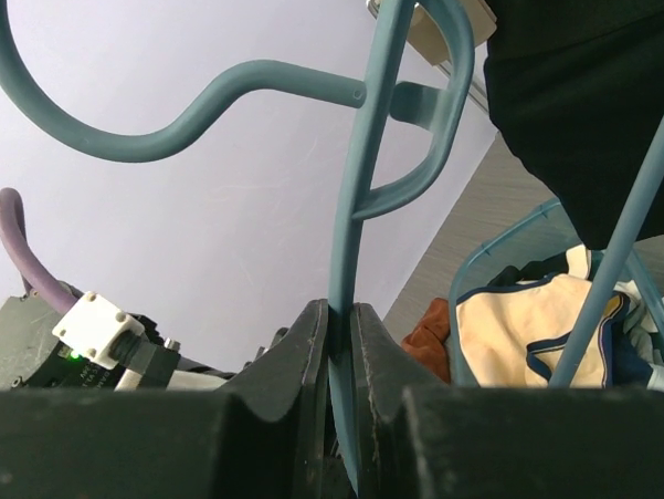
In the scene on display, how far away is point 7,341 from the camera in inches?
8.42

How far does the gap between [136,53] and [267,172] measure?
0.938 feet

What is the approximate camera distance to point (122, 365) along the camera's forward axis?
0.729 feet

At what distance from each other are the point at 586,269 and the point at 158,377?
566 mm

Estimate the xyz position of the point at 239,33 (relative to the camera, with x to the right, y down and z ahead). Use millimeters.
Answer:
(-160, -373, 832)

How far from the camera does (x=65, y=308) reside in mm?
211

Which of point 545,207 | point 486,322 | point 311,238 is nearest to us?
point 486,322

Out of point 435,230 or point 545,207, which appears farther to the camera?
point 435,230

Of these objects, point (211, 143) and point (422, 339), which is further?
point (211, 143)

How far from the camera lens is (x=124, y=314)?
0.737 feet

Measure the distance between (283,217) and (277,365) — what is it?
83.6 cm

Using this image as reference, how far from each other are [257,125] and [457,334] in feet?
1.68

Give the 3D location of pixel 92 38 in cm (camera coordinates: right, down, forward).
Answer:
(-37.4, -33.1, 75.7)

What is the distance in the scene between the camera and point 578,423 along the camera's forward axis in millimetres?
32

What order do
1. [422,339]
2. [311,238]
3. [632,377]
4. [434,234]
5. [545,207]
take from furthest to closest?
[434,234] > [311,238] > [422,339] > [545,207] > [632,377]

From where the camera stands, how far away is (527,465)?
0.100ft

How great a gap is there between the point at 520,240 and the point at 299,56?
0.51m

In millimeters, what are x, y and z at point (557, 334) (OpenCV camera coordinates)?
(248, 93, 513)

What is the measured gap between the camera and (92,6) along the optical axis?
0.75 m

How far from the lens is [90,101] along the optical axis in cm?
77.2

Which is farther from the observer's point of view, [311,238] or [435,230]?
[435,230]

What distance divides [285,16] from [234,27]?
0.310 ft

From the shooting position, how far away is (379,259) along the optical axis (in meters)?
1.01
